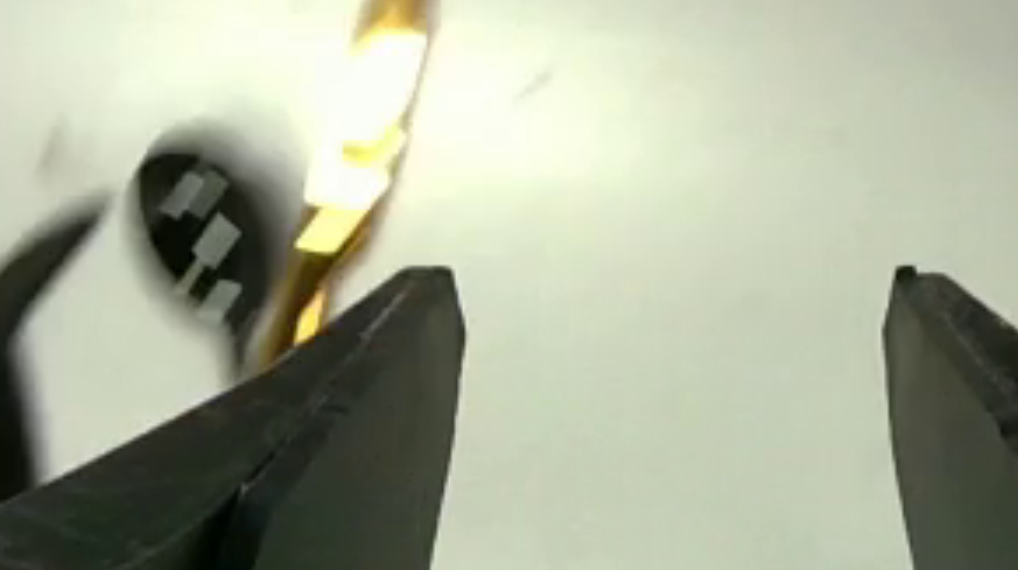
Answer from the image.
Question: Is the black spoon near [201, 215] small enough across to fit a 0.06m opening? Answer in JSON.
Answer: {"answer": true}

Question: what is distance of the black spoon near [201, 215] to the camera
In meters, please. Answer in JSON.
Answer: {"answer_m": 0.372}

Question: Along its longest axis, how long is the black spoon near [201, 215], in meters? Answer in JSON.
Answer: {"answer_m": 0.057}

